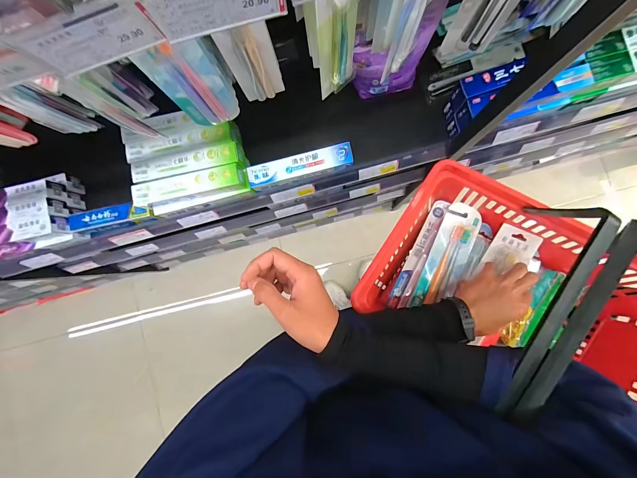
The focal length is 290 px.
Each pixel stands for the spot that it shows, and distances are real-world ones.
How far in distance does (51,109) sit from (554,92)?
834mm

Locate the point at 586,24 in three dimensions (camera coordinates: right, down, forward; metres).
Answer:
(0.282, -0.225, 0.307)

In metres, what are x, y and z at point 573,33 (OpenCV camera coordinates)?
(0.278, -0.225, 0.319)

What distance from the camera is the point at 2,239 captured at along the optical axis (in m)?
0.631

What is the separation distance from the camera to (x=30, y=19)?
27.7 cm

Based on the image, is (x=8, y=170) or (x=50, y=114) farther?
(x=8, y=170)

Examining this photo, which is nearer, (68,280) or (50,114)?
(50,114)

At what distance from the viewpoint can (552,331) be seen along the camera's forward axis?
297mm

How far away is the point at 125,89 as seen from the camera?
403 mm

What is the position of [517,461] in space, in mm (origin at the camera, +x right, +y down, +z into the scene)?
(154, 172, 227)

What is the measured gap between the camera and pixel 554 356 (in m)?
0.298

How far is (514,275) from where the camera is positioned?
1.436ft

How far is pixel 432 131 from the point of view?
68.8 cm

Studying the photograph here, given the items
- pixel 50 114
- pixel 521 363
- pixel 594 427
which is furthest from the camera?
pixel 50 114

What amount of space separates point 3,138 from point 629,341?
1.001 metres

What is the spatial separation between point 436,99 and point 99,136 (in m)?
0.802

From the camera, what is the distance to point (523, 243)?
488mm

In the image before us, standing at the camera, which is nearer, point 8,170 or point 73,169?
point 73,169

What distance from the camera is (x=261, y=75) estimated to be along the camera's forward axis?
404mm

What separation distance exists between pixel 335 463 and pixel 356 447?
2.7cm

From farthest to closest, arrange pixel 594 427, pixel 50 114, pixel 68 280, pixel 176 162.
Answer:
pixel 68 280, pixel 176 162, pixel 50 114, pixel 594 427

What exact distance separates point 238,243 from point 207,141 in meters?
0.744

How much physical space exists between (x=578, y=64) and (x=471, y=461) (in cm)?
69.9
